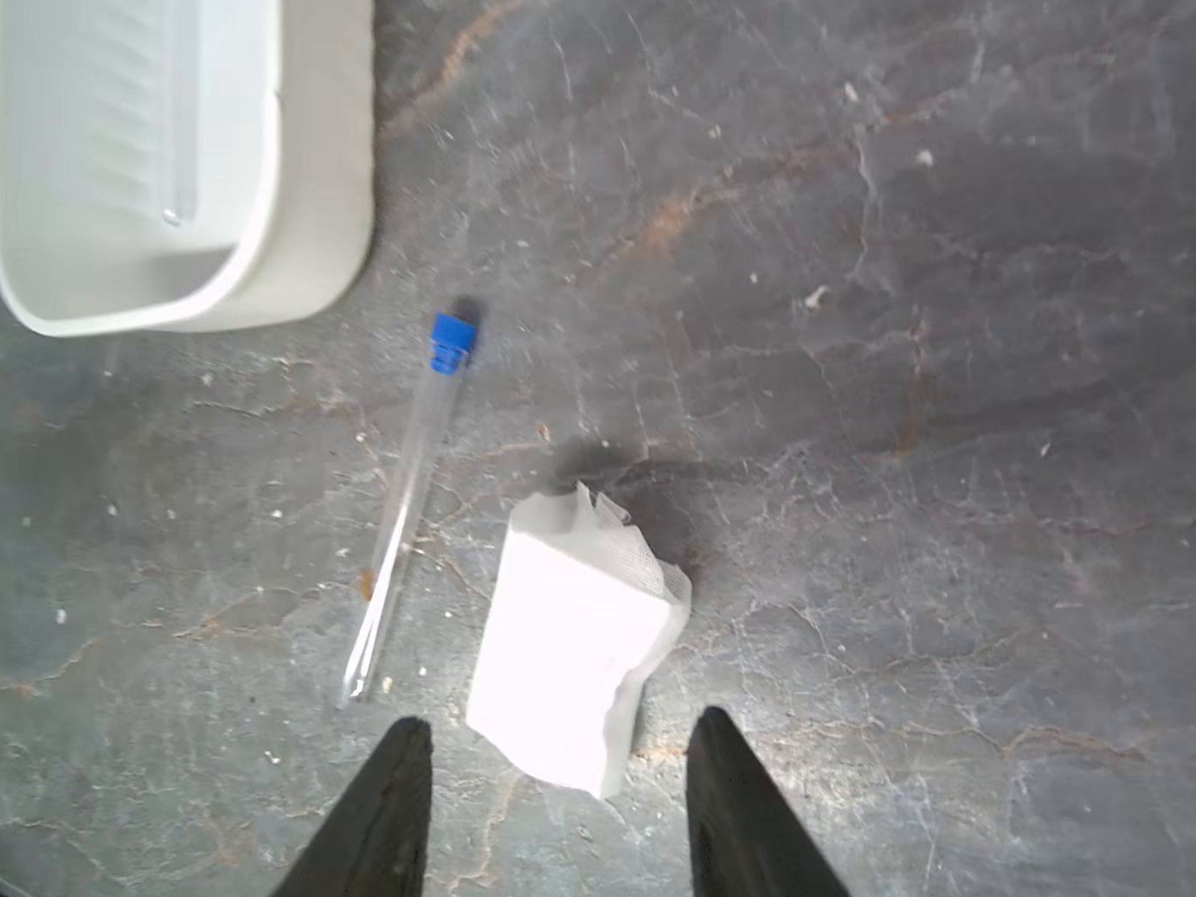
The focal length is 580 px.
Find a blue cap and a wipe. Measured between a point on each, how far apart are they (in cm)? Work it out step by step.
Blue cap: at (452, 331), depth ≈ 22.2 cm
Wipe: at (590, 605), depth ≈ 17.1 cm
Gap across the image ≈ 9.7 cm
Depth gap = 22.2 − 17.1 = 5.1 cm
Distance = √(gap across the image² + depth gap²) = √(9.7² + 5.1²) = 11.0 cm
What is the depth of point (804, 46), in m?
0.189
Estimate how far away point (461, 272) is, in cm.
23.5
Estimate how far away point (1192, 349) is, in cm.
15.1
